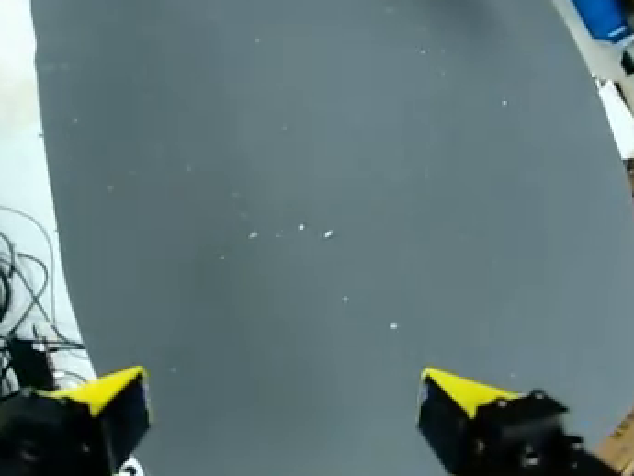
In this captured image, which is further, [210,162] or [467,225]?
[467,225]

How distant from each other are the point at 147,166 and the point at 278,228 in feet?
0.390

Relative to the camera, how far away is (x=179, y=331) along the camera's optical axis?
11.17 inches

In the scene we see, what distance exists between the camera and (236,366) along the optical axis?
0.957 ft

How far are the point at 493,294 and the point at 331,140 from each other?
0.218 m

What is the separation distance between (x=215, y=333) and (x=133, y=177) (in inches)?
5.62

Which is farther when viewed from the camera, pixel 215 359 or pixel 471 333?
pixel 471 333

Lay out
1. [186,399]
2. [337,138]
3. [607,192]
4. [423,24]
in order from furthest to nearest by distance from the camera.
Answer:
[607,192], [423,24], [337,138], [186,399]

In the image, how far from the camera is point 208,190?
0.975 feet

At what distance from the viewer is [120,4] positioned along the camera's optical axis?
0.945ft

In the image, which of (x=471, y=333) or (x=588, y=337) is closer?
(x=471, y=333)

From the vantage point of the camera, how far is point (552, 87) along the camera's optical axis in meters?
0.407

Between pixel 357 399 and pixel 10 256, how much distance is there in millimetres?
967

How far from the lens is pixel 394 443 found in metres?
0.319

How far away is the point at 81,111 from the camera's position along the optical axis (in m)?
0.276

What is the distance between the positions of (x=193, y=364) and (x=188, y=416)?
46 mm

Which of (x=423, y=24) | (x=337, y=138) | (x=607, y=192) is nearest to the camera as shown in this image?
(x=337, y=138)

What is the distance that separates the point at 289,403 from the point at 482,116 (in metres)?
0.337

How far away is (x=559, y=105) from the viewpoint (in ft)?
1.335

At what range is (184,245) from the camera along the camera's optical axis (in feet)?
0.951

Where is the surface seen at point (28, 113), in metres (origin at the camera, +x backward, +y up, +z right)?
(-0.840, 0.362, -0.823)

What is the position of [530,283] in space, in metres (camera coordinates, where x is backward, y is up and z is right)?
(-0.369, -0.050, 0.231)

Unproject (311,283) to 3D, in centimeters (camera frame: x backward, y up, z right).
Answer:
(-31.1, -3.7, -0.4)
